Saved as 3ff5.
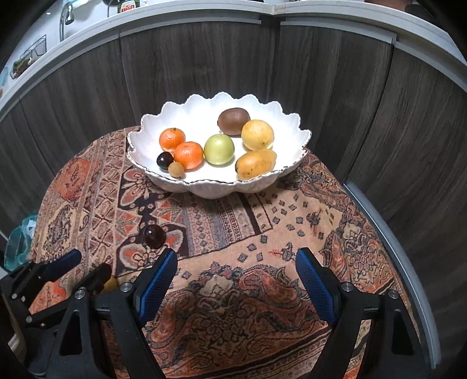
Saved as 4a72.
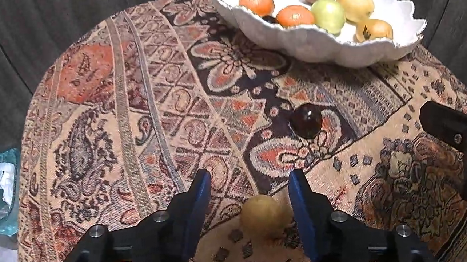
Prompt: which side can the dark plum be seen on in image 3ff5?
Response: left

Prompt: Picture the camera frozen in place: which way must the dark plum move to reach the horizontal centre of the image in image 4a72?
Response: left

